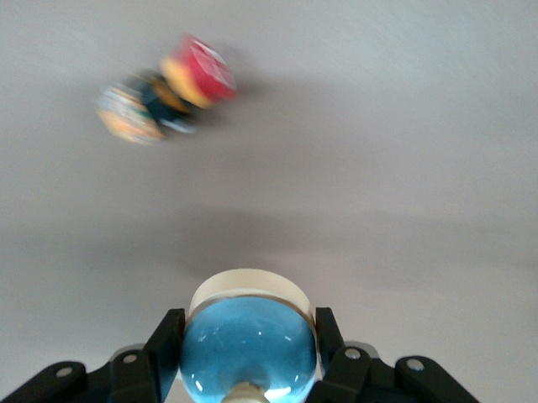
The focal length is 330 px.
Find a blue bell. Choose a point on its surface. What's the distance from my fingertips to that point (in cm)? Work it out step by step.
Where the fingertips would meet: pixel (249, 321), depth ≈ 16.4 cm
Blue bell: pixel (248, 344), depth ≈ 11.6 cm
Forward = object depth - fingertip depth = 11.6 - 16.4 = -4.8 cm
Right of the fingertips ≈ 0.3 cm
Down from the fingertips ≈ -0.9 cm
Distance = sqrt(forward^2 + right^2 + down^2) = sqrt((-4.8)^2 + 0.3^2 + (-0.9)^2) = 4.9 cm
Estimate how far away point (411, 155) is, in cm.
22.6
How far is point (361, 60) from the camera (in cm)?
20.7
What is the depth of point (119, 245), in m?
0.280
